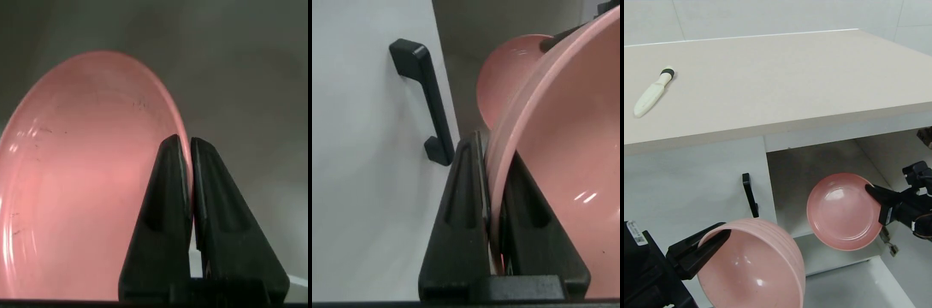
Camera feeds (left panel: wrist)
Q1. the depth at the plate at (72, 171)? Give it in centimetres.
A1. 17.6 cm

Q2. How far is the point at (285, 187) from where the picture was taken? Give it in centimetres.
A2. 26.6 cm

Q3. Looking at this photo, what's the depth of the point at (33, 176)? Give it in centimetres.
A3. 18.9 cm

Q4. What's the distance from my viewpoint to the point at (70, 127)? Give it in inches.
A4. 6.9 in

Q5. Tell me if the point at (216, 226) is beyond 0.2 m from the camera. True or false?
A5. False

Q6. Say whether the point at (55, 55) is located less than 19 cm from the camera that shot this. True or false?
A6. False

